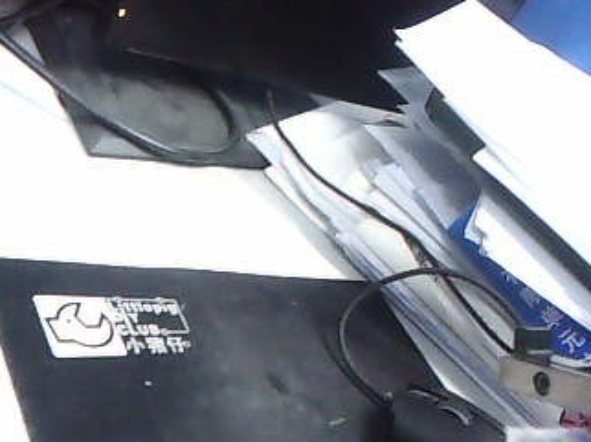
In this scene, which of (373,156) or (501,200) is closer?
(501,200)

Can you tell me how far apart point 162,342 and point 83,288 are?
4.2 cm

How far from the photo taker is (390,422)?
15.58 inches

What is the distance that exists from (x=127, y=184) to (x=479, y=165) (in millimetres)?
196

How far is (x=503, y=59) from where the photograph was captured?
0.536 metres

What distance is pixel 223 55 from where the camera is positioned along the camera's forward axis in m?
0.532

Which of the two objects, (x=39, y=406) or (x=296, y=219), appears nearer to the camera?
(x=39, y=406)

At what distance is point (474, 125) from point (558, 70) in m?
0.166

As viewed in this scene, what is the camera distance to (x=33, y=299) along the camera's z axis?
13.79 inches

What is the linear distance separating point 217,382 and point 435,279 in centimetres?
18.0

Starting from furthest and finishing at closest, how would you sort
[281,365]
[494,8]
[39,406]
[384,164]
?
[494,8], [384,164], [281,365], [39,406]

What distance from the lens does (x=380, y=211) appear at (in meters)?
0.515

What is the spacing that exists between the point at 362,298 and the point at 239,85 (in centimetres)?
21.0

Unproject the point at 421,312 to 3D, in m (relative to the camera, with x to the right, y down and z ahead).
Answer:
(0.075, 0.055, 0.494)

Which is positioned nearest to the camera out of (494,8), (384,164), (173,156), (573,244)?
(573,244)

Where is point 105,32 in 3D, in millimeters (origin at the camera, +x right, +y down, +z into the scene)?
(-109, -109, 481)

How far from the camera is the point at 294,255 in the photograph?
489 millimetres

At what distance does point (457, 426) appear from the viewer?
1.273 ft

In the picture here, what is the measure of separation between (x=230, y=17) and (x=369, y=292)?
19.0cm

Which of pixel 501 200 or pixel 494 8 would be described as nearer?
pixel 501 200

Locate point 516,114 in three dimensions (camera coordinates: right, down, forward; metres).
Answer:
(0.130, -0.062, 0.490)

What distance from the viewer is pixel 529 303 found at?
0.469 meters

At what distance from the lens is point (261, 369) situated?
394mm
